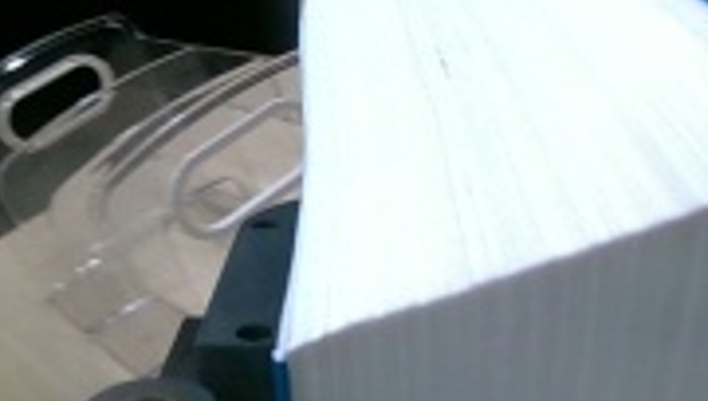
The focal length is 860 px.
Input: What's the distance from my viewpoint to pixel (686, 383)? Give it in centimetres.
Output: roughly 6.0 cm
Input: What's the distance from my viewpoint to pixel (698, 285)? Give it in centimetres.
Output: roughly 5.6 cm
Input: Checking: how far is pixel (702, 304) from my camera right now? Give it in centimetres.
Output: roughly 5.7 cm
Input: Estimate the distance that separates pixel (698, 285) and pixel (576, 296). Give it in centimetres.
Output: roughly 0.8 cm
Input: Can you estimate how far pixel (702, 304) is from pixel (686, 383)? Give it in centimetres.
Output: roughly 0.7 cm
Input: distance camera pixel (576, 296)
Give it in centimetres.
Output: roughly 5.9 cm
